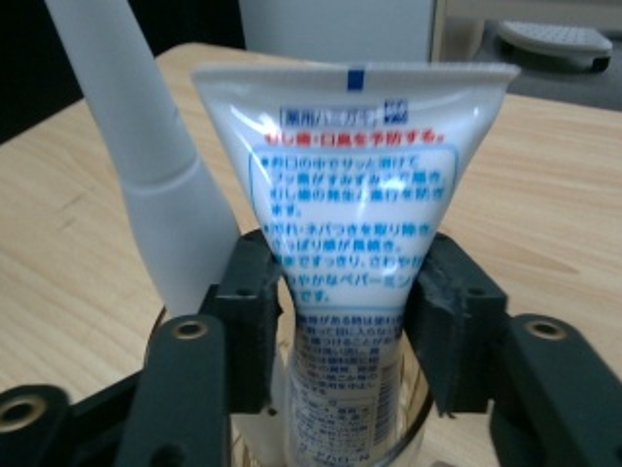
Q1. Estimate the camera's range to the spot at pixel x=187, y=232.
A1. 9.4 cm

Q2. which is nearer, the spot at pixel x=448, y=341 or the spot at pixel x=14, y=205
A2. the spot at pixel x=448, y=341

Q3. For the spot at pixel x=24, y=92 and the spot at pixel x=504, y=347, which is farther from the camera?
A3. the spot at pixel x=24, y=92

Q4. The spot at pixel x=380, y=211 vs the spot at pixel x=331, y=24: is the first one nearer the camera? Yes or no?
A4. yes

